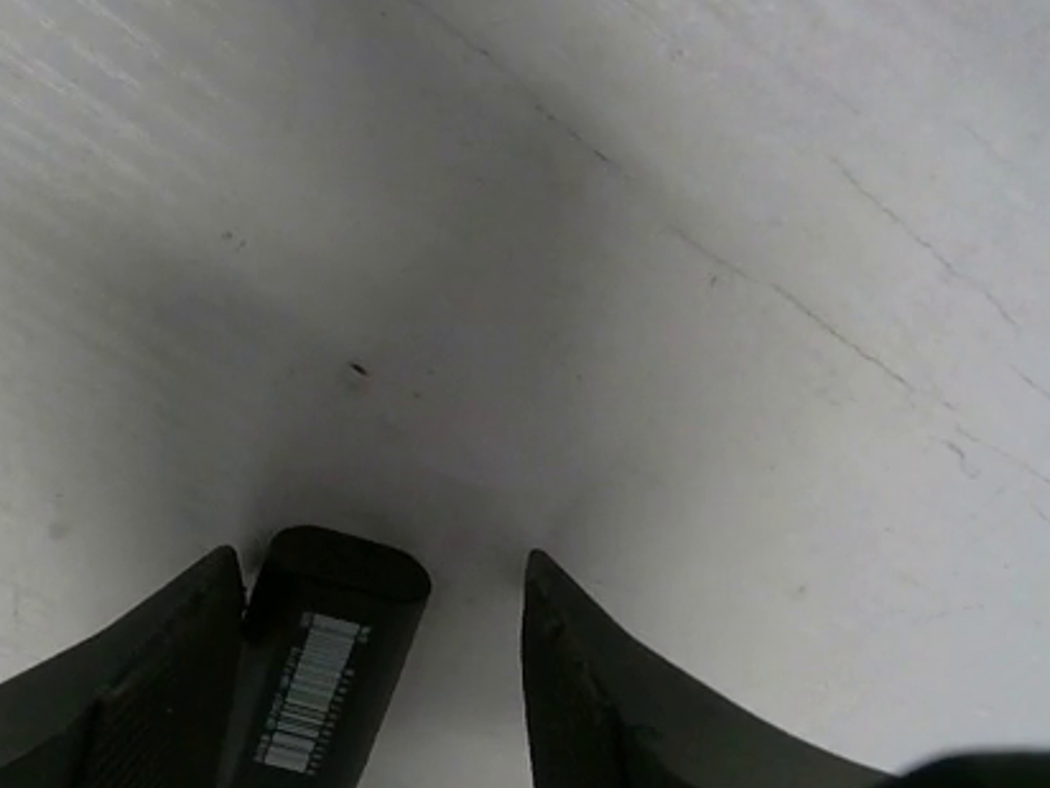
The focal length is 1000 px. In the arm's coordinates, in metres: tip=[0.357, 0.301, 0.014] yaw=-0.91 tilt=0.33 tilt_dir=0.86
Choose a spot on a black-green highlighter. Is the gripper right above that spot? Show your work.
Black-green highlighter: pixel (337, 600)
Spot straight below the gripper: (378, 572)
Gap right in the picture ~ -0.005 m
Gap up in the picture ~ 0.003 m
Picture right, in the arm's axes = (cos(yaw), sin(yaw)) = (cos(-0.91), sin(-0.91)) = (0.614, -0.790)
Picture up, in the arm's axes = (-sin(yaw), cos(yaw)) = (0.790, 0.614)
Move = gap right * picture right + gap up * picture up = -0.005 * (0.614, -0.790) + 0.003 * (0.790, 0.614) = (-0.001, 0.006) m
New position = tip + move = (0.357, 0.301) + (-0.001, 0.006) = (0.356, 0.307) m
Length of the move = sqrt((-0.001)**2 + 0.006**2) = 0.006 m
Lined up (within 0.02 m)? 0.006 < 0.02, so yes
